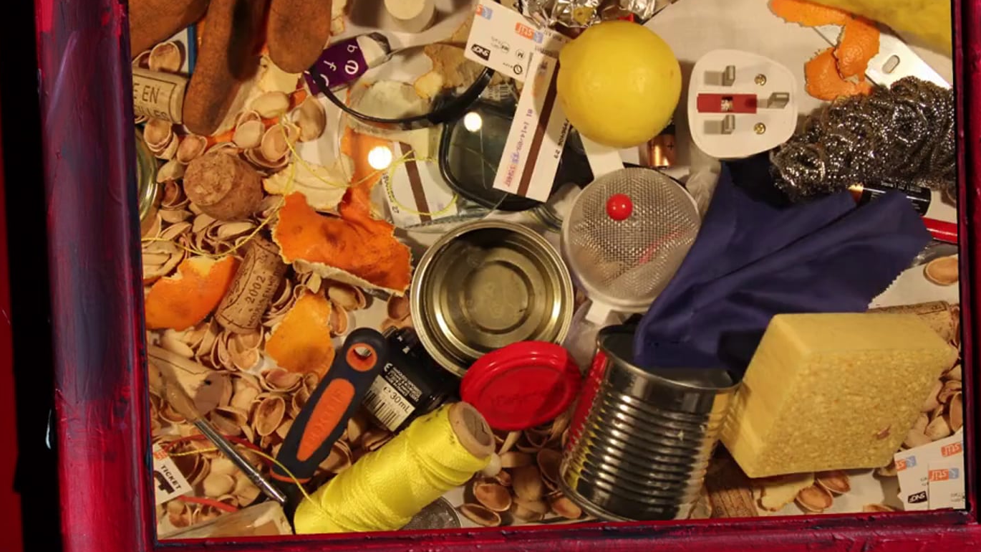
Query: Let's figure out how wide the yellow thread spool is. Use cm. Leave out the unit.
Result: 3.4
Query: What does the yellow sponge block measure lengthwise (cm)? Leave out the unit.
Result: 10.8
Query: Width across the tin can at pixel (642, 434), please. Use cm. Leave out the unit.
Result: 7.2
